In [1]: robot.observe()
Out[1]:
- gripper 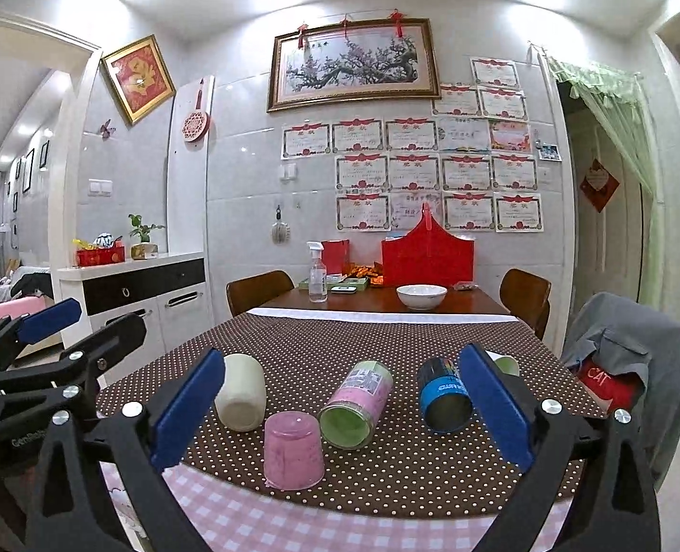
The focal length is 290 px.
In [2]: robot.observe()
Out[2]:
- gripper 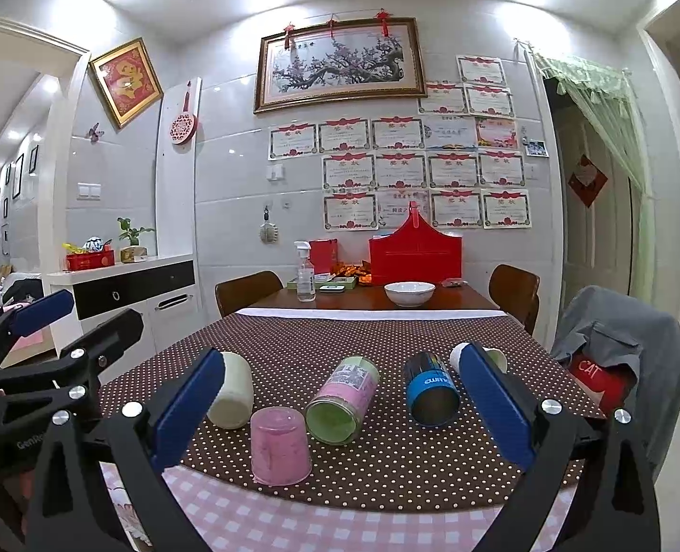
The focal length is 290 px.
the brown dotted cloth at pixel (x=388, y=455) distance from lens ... 293 mm.
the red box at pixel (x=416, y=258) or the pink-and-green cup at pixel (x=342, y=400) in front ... The pink-and-green cup.
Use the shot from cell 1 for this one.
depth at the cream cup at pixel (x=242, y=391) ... 338 mm.
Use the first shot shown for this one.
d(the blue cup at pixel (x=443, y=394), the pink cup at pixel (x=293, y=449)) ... 189 mm.
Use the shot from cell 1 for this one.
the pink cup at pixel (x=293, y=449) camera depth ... 250 mm.
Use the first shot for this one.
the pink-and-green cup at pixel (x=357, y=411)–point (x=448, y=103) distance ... 1523 mm.
